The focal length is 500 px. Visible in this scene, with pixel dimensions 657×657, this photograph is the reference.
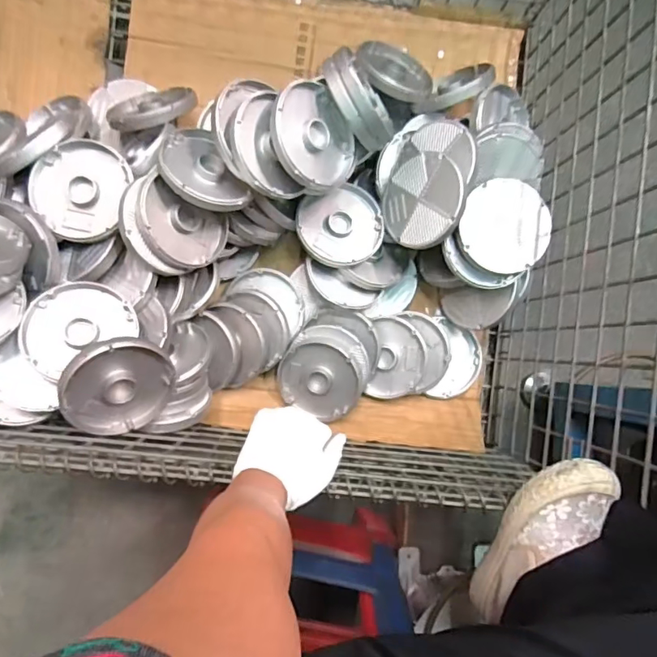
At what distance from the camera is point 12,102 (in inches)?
33.60

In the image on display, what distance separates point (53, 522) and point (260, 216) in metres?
0.741

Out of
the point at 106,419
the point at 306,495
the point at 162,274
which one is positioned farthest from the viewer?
the point at 162,274

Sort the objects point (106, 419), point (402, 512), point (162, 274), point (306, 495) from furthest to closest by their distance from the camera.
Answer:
point (402, 512)
point (162, 274)
point (106, 419)
point (306, 495)

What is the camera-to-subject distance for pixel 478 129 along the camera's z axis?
0.788 m

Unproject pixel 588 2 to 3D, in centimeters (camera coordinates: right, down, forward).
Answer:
(36.5, -45.8, 73.1)

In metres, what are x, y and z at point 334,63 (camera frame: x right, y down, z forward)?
(0.008, -0.359, 0.698)

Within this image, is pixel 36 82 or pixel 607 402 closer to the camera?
pixel 607 402

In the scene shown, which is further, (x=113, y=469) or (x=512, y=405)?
(x=512, y=405)

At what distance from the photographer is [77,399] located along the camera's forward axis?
617 millimetres

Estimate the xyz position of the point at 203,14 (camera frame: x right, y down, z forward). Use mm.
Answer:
(-221, -551, 903)

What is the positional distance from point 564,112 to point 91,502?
3.594ft

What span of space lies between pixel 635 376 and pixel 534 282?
0.894ft

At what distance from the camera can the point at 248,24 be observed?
0.904 m

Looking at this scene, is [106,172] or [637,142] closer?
[637,142]

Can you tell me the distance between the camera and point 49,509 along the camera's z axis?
0.986m

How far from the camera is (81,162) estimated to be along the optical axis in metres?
0.713

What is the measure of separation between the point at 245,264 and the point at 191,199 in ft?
0.647

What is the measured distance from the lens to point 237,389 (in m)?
0.862

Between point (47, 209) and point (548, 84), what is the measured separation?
0.787 meters

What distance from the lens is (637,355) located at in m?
0.551

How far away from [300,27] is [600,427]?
0.801m

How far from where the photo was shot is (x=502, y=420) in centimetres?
86.1
